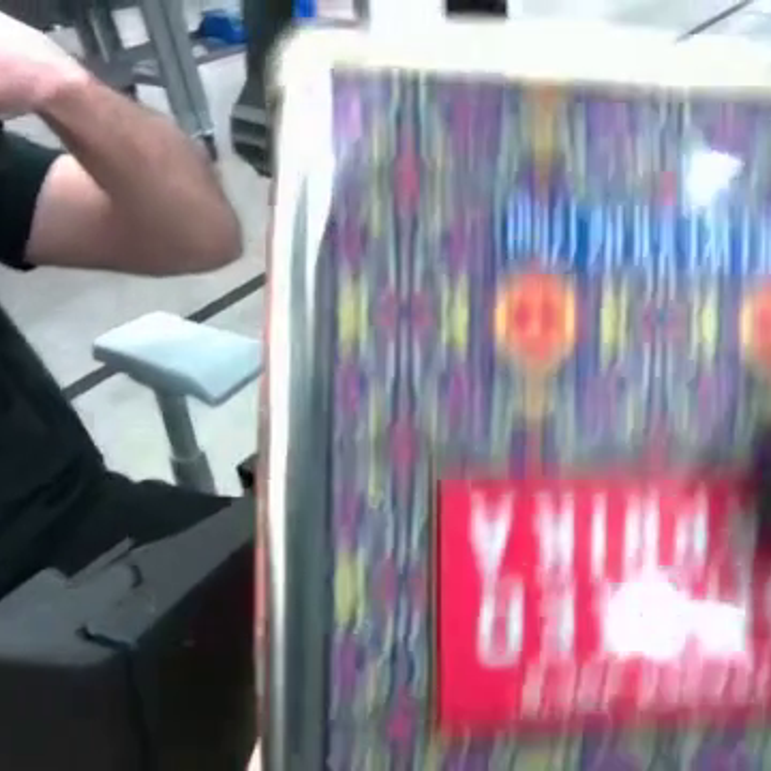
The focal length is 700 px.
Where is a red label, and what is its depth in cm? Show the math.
Location: (630, 613)
Edges: (643, 482), (643, 718)
Apparent size = 718 - 482 = 236 px
Actual size ~ 2.2 cm
Depth = focal length * actual size / apparent size = 700 * 2.2 / 236 = 6.5 cm
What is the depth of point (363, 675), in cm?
6.4
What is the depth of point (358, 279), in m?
0.064
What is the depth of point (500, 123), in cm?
6.3
